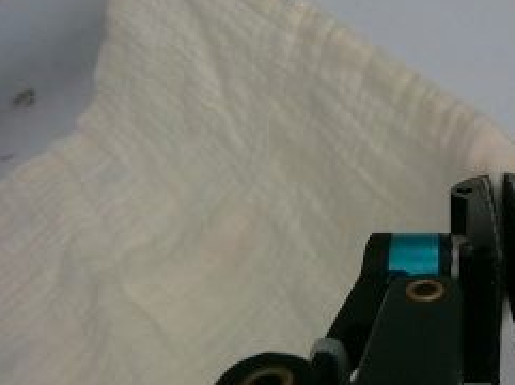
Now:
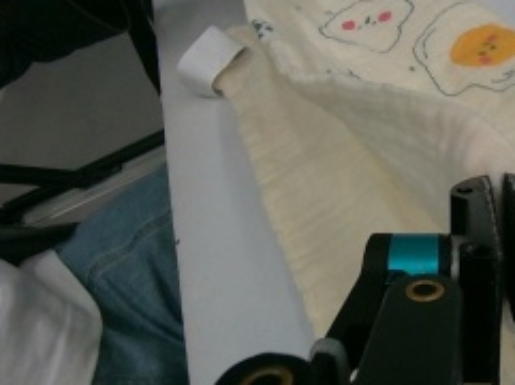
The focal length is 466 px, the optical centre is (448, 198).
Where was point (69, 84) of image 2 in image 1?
out of view
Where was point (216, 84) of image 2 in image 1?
out of view
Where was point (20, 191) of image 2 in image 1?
out of view
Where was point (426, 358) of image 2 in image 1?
on the gripper
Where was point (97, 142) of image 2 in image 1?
out of view
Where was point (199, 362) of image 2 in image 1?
out of view
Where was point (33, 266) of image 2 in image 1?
out of view
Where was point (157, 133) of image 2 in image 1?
out of view
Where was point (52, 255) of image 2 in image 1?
out of view
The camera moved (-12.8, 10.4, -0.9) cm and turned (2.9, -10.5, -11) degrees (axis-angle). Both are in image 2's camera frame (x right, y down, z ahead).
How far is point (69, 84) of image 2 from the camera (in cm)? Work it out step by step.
Same point in image 1: out of view, so can't triangulate
Depth ≈ 179.5 cm
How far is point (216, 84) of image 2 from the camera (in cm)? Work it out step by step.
Same point in image 1: out of view, so can't triangulate
Depth ≈ 29.6 cm
